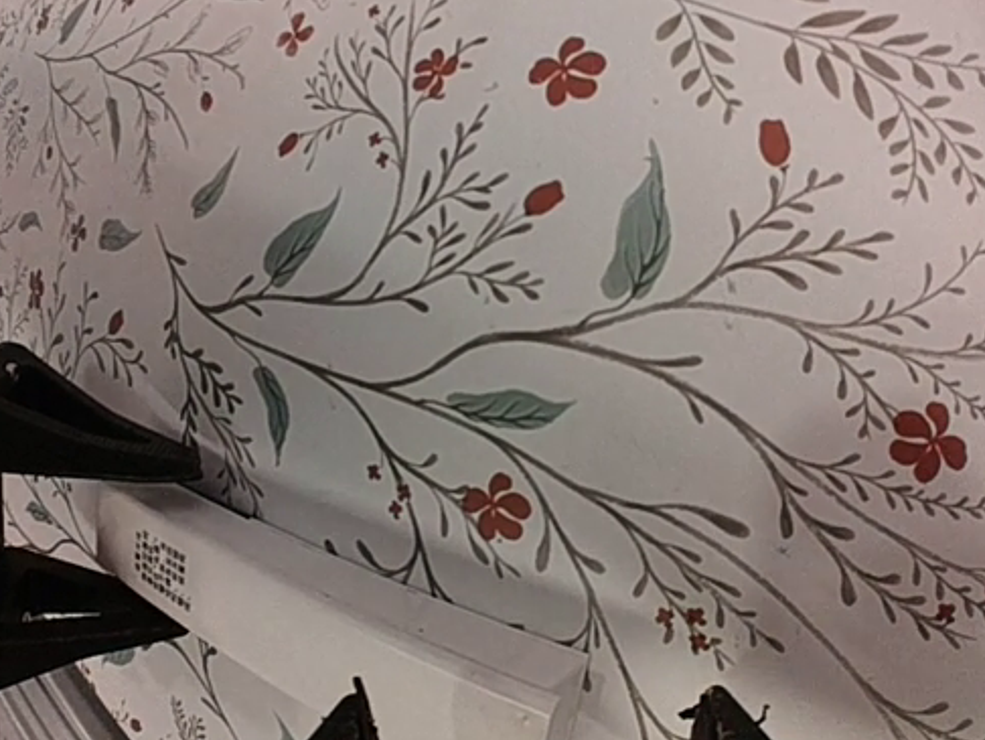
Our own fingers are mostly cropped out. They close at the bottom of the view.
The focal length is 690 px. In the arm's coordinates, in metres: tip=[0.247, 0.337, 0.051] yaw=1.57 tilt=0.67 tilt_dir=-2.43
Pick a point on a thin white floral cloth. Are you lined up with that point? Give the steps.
Thin white floral cloth: pixel (679, 252)
Where the gripper would land if lowered vertically: (631, 634)
Error right in the image ~ 0.012 m
Error up in the image ~ 0.076 m
Image right, in the arm's axes = (cos(yaw), sin(yaw)) = (cos(1.57), sin(1.57)) = (0.001, 1.000)
Image up, in the arm's axes = (-sin(yaw), cos(yaw)) = (-1.000, 0.001)
Move = error right * image right + error up * image up = 0.012 * (0.001, 1.000) + 0.076 * (-1.000, 0.001) = (-0.076, 0.012) m
Target = tip + move = (0.247, 0.337) + (-0.076, 0.012) = (0.171, 0.349) m
Distance to move = sqrt((-0.076)**2 + 0.012**2) = 0.077 m
Lined up (within 0.02 m)? 0.077 >= 0.02, so no
